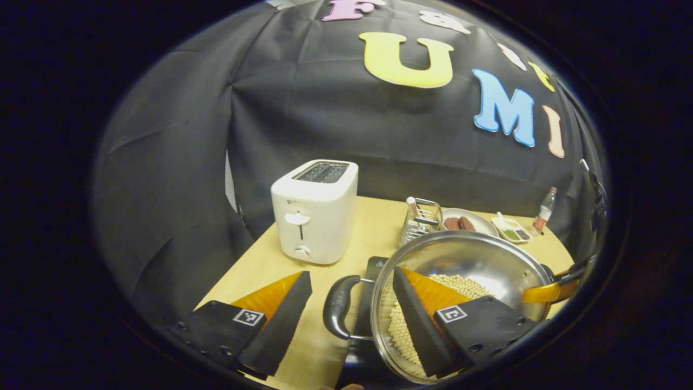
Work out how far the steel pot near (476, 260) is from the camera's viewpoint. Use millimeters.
230 millimeters.

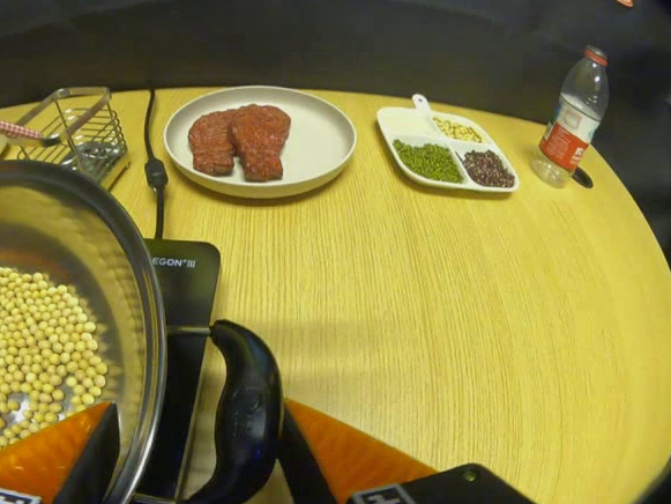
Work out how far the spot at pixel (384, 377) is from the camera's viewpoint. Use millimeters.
250 millimeters.

